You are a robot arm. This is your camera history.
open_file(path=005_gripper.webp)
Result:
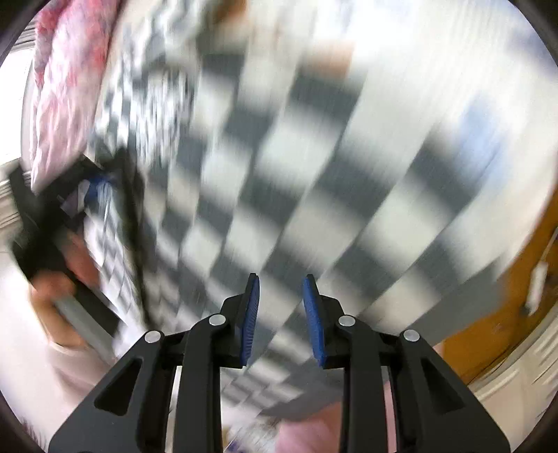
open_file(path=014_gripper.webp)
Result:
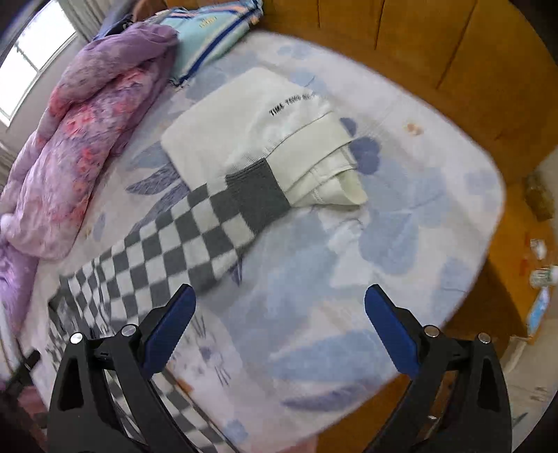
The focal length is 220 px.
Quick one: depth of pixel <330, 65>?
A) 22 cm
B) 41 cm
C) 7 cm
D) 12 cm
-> B
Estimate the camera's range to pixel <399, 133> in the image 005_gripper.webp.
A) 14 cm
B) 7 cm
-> A
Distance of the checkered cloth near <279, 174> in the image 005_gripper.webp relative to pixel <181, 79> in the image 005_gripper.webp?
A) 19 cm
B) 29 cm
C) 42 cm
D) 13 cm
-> A
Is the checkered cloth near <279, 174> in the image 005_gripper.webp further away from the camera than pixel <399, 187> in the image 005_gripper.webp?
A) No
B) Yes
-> B
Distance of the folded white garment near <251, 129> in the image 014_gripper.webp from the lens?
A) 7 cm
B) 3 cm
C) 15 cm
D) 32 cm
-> D
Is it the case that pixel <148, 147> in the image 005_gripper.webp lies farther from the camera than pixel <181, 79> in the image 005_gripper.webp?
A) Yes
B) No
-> A
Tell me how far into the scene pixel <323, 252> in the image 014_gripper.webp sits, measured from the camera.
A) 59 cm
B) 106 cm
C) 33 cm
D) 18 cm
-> C
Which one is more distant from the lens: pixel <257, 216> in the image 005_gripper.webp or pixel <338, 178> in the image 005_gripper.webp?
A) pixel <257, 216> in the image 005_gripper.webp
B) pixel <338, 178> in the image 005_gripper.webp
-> A
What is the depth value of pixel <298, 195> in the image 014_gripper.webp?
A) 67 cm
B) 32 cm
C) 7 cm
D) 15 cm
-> B
